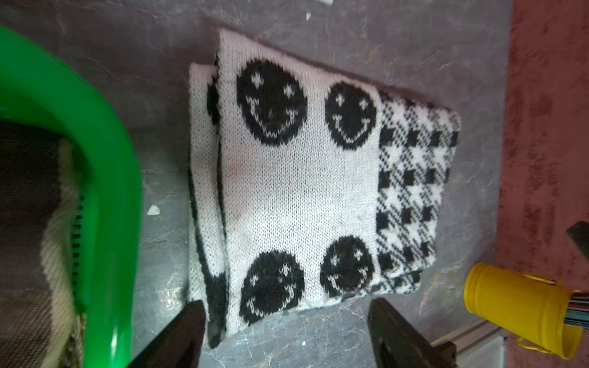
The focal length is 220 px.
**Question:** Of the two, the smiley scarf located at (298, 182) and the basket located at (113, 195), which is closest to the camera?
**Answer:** The basket

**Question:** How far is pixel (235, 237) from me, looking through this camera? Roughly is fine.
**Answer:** 16 cm

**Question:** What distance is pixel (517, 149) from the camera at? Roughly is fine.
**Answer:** 49 cm

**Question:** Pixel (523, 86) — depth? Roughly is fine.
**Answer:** 48 cm

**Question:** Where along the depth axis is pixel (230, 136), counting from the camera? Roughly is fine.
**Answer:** 16 cm

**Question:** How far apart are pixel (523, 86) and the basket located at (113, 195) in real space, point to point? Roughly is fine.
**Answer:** 72 cm

